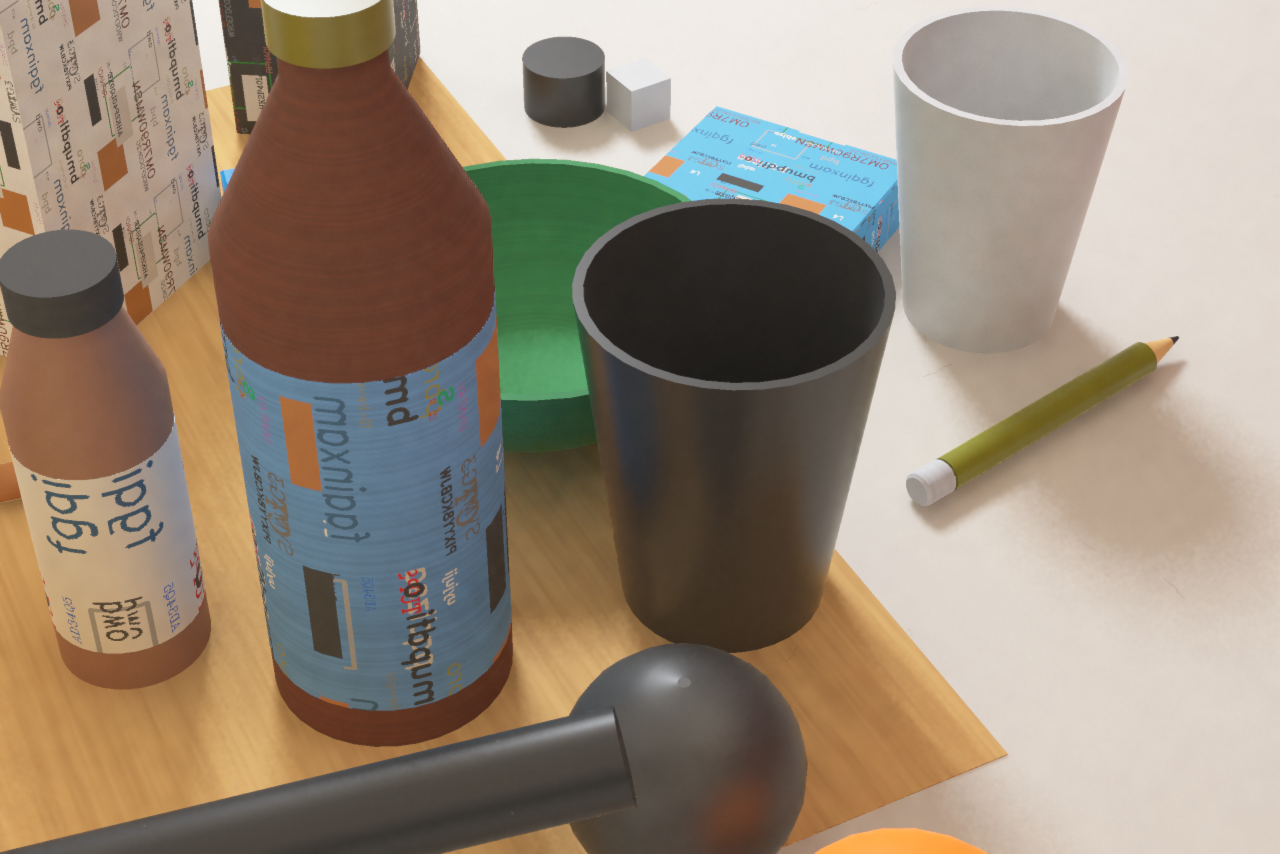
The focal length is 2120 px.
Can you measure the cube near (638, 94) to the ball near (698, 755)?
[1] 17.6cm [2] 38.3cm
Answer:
[2]
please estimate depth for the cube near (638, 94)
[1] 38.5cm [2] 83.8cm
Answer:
[2]
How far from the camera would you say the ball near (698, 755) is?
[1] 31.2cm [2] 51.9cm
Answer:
[2]
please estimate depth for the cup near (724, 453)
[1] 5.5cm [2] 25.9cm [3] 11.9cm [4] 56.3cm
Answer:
[4]
